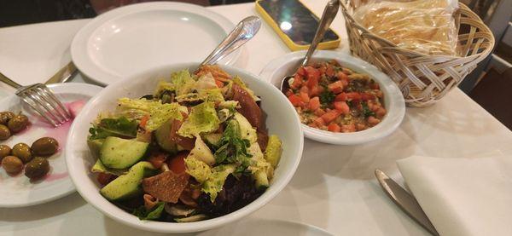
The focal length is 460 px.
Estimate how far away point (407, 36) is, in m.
0.542
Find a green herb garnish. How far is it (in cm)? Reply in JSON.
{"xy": [233, 146], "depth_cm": 37.1}
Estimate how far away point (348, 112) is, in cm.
50.8
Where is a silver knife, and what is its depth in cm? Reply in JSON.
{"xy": [63, 74], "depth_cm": 54.6}
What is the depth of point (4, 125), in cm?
46.1
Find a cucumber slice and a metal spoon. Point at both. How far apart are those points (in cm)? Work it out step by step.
Cucumber slice: at (128, 182), depth ~ 34.7 cm
Metal spoon: at (235, 39), depth ~ 53.3 cm
Offset across the image ~ 15.6 cm
Depth offset = 53.3 - 34.7 = 18.6 cm
Straight-line distance = sqrt(offset across the image**2 + depth offset**2) = sqrt(15.6**2 + 18.6**2) = 24.3 cm
